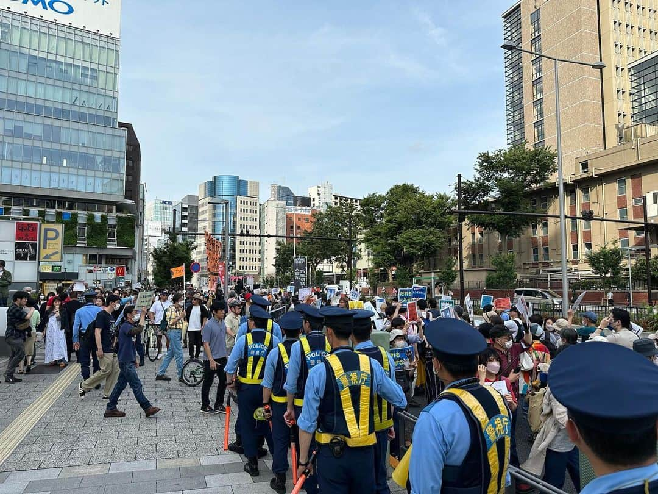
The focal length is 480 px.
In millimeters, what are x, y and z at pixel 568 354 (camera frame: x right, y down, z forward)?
(833, 375, 1682)

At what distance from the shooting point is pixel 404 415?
5.70 meters

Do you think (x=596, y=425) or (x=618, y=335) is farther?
(x=618, y=335)

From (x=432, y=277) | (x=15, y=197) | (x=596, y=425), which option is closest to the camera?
(x=596, y=425)

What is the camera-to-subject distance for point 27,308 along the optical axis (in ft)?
37.1

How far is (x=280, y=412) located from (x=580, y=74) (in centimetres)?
6145

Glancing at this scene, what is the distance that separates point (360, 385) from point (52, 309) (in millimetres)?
13357

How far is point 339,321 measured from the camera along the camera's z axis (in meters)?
3.76

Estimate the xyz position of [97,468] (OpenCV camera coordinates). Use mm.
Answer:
(-2804, 2679, 5840)

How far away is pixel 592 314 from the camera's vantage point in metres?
8.26

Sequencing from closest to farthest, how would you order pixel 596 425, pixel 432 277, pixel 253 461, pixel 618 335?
pixel 596 425
pixel 253 461
pixel 618 335
pixel 432 277

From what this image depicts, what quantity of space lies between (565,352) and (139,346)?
13.1m

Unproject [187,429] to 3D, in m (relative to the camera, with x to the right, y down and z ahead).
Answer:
(-2.20, 2.84, 7.53)

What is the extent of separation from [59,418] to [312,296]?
405 inches

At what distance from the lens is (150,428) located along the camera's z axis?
7.53 meters

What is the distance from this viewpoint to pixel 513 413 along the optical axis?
225 inches

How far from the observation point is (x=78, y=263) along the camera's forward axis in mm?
67938

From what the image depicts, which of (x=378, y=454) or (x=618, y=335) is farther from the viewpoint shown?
(x=618, y=335)

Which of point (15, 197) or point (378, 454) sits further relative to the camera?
point (15, 197)

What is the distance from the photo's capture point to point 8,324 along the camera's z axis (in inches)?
424

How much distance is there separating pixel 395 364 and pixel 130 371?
14.4ft

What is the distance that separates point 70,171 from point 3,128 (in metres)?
9.15

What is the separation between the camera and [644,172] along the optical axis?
43.1 meters
